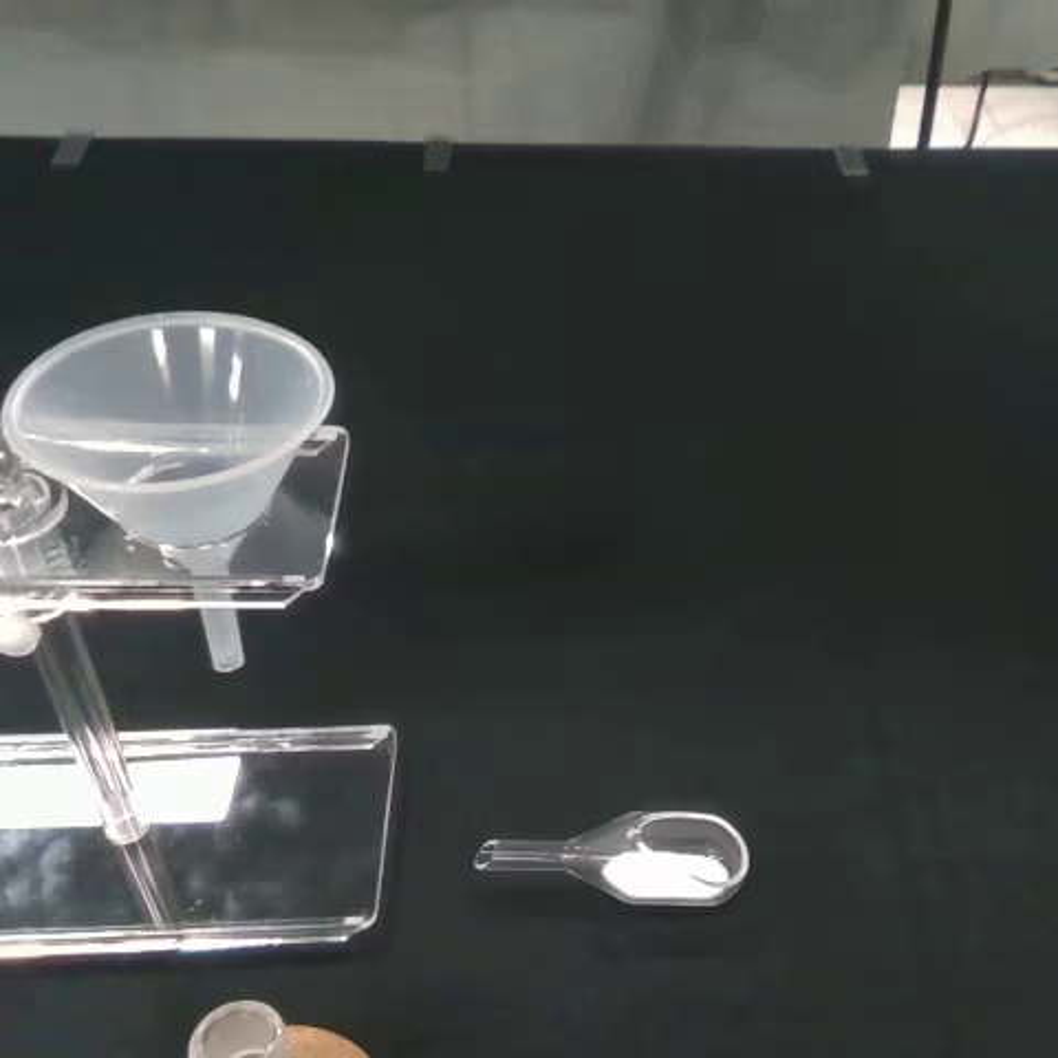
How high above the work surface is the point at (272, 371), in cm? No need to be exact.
21 centimetres
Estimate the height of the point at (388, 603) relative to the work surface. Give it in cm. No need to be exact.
0 centimetres
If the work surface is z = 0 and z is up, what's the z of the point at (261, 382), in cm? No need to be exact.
20 centimetres
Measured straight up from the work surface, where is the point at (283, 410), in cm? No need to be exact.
20 centimetres
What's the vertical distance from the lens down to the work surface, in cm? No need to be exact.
47 centimetres
